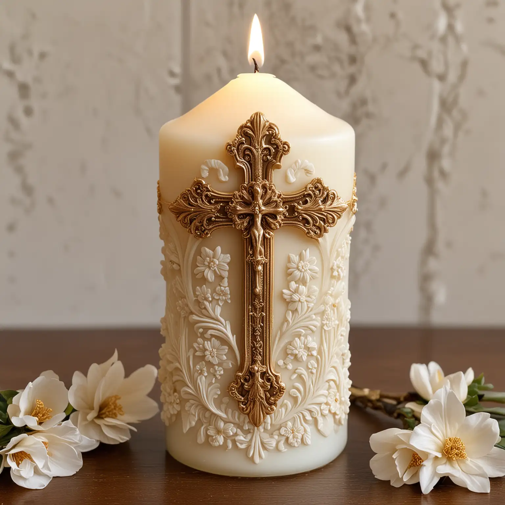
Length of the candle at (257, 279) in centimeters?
17.1 cm

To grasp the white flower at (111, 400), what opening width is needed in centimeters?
3.3 cm

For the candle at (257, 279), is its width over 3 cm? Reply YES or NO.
YES

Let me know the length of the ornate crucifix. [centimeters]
11.7 cm

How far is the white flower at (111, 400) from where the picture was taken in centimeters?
46.2 cm

